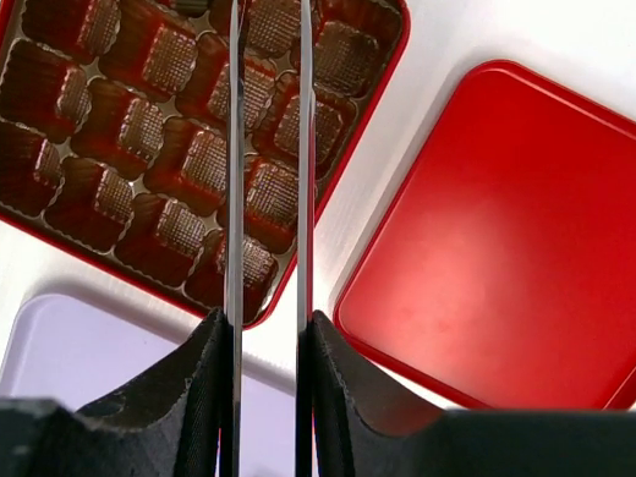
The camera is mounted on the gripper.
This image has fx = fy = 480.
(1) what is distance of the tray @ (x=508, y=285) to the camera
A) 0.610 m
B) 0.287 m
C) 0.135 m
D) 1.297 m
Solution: B) 0.287 m
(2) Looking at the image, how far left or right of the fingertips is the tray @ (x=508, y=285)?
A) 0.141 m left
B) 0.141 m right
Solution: B) 0.141 m right
